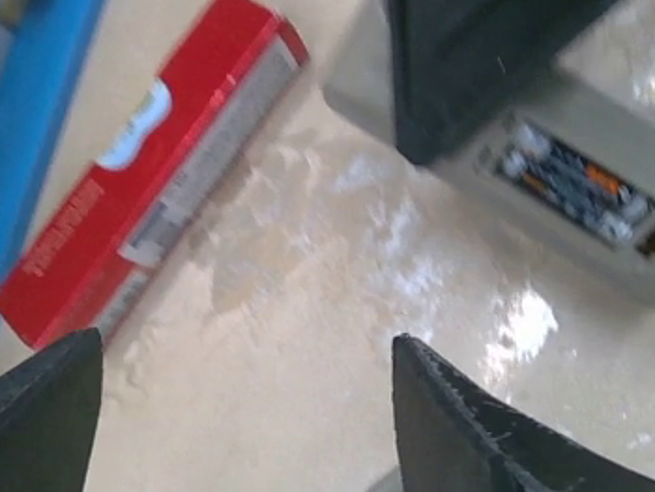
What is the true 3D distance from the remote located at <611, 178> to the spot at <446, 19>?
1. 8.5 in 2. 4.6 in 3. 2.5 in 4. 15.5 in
3
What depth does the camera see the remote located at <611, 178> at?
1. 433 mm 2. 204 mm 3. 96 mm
2
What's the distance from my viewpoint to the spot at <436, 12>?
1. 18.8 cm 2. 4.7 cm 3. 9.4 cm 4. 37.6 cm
1
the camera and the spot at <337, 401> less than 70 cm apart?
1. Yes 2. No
1
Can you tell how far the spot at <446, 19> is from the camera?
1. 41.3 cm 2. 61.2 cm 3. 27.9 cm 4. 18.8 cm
4
